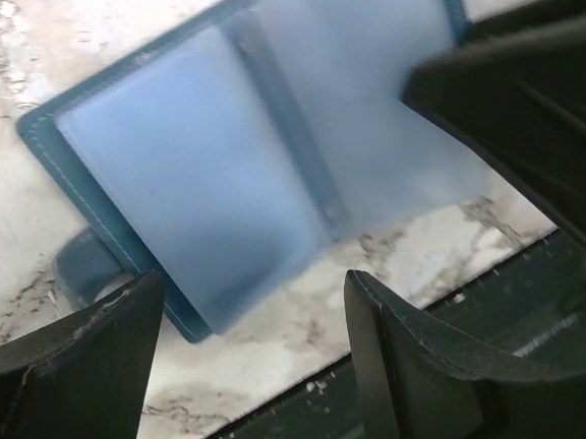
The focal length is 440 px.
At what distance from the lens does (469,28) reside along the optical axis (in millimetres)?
161

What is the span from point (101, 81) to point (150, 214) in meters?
0.04

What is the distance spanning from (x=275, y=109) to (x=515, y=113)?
76 mm

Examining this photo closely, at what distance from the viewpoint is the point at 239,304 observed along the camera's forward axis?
16.8 centimetres

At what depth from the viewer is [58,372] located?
0.07 meters

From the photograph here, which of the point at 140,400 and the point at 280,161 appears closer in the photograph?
the point at 140,400

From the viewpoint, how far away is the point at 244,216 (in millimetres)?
160

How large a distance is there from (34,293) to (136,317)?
61 millimetres

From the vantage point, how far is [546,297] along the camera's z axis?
26.5 centimetres

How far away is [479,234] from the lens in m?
0.23

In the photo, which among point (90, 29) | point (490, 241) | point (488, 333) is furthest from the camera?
point (488, 333)

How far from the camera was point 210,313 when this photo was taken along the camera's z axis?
16.3 centimetres

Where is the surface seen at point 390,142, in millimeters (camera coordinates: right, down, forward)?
(37, -29, 171)

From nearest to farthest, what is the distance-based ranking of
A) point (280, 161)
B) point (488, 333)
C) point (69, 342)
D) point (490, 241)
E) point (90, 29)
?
point (69, 342) → point (90, 29) → point (280, 161) → point (490, 241) → point (488, 333)

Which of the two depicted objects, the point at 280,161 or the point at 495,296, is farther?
the point at 495,296

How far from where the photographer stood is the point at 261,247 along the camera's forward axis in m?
0.17

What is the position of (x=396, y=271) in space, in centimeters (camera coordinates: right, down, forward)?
(4.9, 2.5, 21.4)

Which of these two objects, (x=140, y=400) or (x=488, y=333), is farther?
(x=488, y=333)

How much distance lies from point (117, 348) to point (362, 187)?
112 millimetres

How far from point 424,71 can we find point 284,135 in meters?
0.05

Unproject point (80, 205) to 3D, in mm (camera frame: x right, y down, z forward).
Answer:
(-70, -5, 141)

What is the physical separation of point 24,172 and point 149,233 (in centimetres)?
4.4

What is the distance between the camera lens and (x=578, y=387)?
0.141 feet
